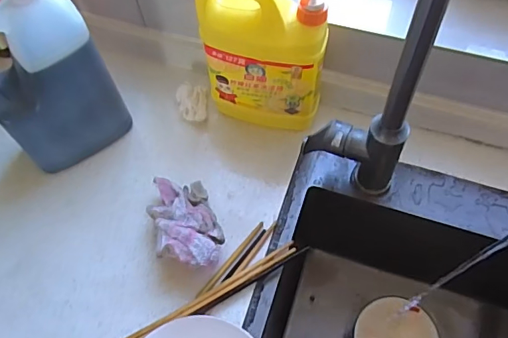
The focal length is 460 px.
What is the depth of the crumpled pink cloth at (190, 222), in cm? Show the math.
Opposite edges: (197, 181), (197, 267)
Real size: about 10.1 cm
Apparent size = 267 - 181 = 86 px
Depth = focal length * real size / apparent size = 460 * 10.1 / 86 = 54.0 cm
